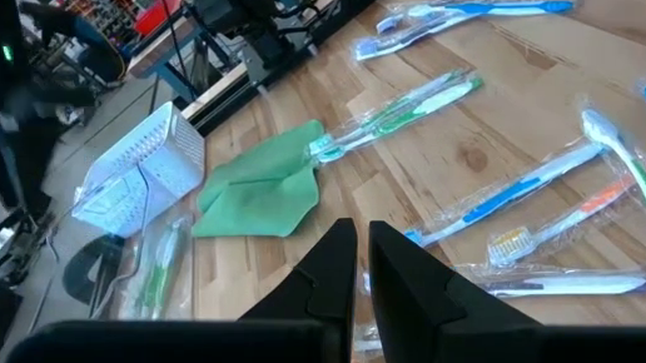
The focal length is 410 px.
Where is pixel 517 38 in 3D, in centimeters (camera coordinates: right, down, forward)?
(19.4, -14.3, 39.6)

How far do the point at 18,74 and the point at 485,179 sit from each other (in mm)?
404

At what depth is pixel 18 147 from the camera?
0.350 meters

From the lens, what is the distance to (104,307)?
0.544 m

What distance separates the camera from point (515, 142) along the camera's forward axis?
1.065 ft

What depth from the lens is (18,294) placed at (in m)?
3.128

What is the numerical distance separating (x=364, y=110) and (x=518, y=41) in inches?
6.88

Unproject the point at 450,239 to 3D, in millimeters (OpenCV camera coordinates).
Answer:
(96, 44, 305)

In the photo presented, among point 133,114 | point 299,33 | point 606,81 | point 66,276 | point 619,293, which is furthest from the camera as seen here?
point 133,114

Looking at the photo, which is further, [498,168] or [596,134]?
[498,168]

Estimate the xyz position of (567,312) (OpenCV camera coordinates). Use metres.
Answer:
(0.141, 0.075, 0.231)

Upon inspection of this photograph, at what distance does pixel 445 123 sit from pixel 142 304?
400 millimetres

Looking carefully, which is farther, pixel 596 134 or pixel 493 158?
pixel 493 158

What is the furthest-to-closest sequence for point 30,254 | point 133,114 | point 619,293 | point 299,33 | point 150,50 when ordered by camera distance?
point 133,114 → point 30,254 → point 150,50 → point 299,33 → point 619,293

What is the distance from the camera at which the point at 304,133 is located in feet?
1.701

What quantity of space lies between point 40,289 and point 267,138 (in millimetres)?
3240

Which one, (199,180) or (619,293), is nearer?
(619,293)

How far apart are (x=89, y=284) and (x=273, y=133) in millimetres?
347

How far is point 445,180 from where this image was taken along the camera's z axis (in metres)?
0.342

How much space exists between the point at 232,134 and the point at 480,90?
398 millimetres

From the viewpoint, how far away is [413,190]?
0.358 m

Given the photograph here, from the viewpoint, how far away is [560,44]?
0.359 metres

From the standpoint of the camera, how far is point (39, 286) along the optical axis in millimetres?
3029
